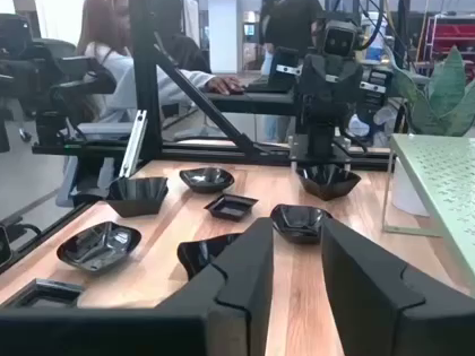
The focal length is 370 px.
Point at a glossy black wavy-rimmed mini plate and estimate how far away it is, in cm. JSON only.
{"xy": [296, 218], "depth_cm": 49.3}
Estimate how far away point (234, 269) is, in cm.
7.2
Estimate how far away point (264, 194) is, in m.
0.626
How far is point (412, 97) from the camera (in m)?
0.531
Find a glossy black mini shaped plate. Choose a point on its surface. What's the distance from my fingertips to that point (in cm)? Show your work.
Where the fingertips would meet: pixel (298, 233), depth ~ 10.9 cm
Glossy black mini shaped plate: pixel (97, 248), depth ~ 42.3 cm
Ahead = object depth - fingertip depth = 42.3 - 10.9 = 31.4 cm
Right of the fingertips ~ -20.1 cm
Down from the fingertips ~ 7.1 cm
Total distance = sqrt(ahead**2 + right**2 + down**2) = sqrt(31.4**2 + (-20.1)**2 + 7.1**2) = 38.0 cm
